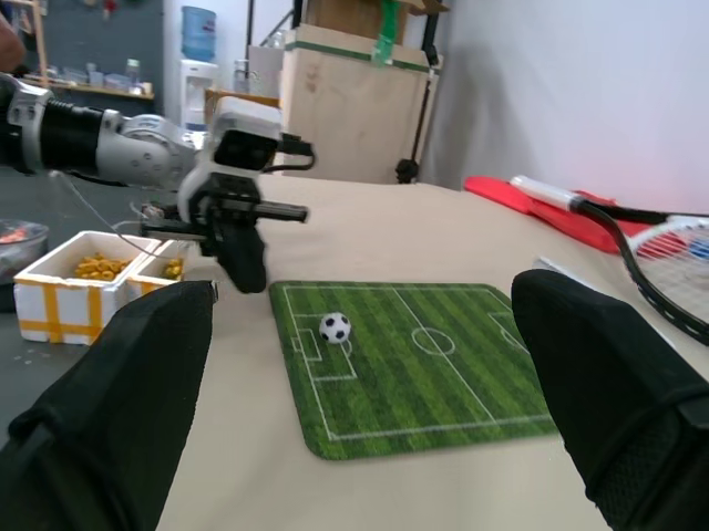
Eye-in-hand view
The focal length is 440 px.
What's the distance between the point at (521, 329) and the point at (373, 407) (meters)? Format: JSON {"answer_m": 0.177}
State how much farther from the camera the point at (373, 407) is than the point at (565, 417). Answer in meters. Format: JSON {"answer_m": 0.177}
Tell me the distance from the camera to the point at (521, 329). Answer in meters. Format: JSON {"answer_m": 0.097}
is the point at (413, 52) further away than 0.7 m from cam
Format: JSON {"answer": true}
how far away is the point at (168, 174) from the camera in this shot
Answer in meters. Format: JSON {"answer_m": 0.374}
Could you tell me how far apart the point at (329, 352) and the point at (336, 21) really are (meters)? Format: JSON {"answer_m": 1.014}
